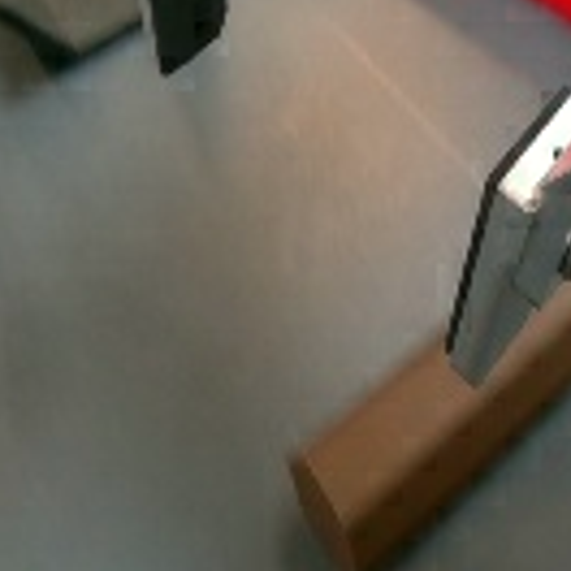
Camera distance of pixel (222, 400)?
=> It's roughly 21.6 centimetres from the lens.
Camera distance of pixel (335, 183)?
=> It's roughly 25.8 centimetres from the lens.
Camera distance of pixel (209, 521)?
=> It's roughly 19.7 centimetres from the lens.
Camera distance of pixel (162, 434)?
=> It's roughly 21.0 centimetres from the lens.
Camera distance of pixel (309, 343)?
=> It's roughly 22.5 centimetres from the lens.
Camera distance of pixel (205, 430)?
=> It's roughly 21.1 centimetres from the lens.
